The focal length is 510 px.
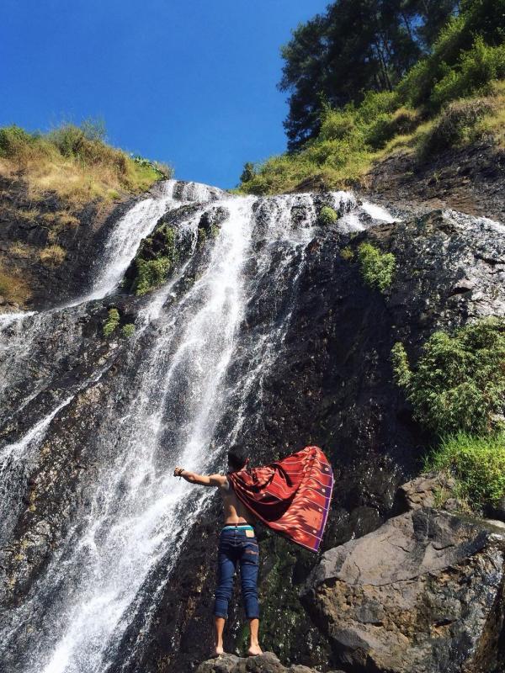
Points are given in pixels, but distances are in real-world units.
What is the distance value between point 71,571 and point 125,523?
107cm

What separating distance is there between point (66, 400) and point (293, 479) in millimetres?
7388

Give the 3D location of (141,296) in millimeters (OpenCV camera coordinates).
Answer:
(-3079, -1112, 14188)

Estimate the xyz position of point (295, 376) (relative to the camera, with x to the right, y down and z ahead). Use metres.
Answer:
(0.75, 0.71, 9.03)

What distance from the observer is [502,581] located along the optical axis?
12.4ft

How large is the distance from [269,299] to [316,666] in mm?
8011

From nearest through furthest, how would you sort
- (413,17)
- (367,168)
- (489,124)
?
(489,124), (367,168), (413,17)

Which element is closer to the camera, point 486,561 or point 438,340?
point 486,561

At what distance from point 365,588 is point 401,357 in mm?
3792

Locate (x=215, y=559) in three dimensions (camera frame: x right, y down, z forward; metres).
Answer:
(-0.51, 3.02, 6.92)

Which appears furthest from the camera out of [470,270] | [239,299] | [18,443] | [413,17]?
[413,17]

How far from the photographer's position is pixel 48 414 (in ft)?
36.0

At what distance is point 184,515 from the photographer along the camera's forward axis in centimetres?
807

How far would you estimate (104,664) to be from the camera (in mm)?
6715

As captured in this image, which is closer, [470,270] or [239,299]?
[470,270]

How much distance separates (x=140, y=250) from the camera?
16000 millimetres

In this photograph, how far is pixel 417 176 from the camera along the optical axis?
17.8 m

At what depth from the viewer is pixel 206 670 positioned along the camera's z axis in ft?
12.6

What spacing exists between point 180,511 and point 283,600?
2894 millimetres

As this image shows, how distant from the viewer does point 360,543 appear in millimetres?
4691

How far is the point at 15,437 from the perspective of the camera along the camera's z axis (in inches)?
419

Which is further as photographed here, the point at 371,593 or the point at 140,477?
the point at 140,477

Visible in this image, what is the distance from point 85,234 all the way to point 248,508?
17846 mm
